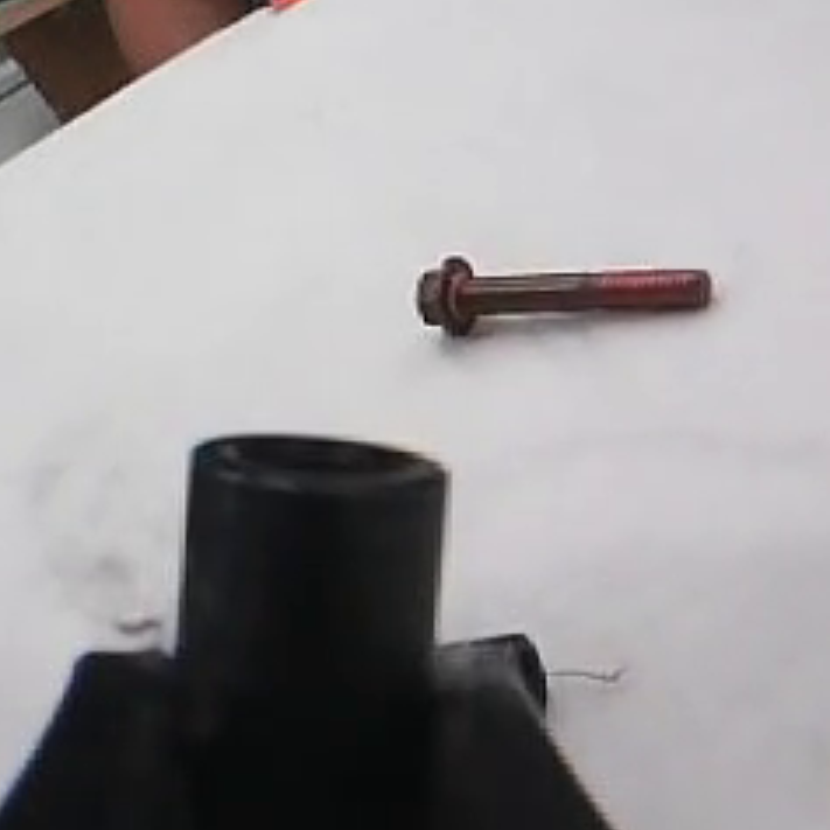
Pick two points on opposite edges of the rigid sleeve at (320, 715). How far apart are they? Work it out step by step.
True size ≈ 1.6 cm
Edge pixels: (179, 703), (430, 725)
Size in pixels = √((430 − 179)² + (725 − 703)²) = 252 px
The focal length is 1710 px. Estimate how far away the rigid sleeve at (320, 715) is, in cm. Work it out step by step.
Depth = focal length × true size ÷ size in pixels = 1710 × 1.6 ÷ 252 = 10.9 cm
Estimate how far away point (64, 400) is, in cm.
49.0
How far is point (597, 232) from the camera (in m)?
0.43
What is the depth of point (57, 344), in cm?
51.9
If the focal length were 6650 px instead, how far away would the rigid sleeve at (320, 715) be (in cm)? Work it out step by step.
Depth = focal length × true size ÷ size in pixels = 6650 × 1.6 ÷ 252 = 42.2 cm
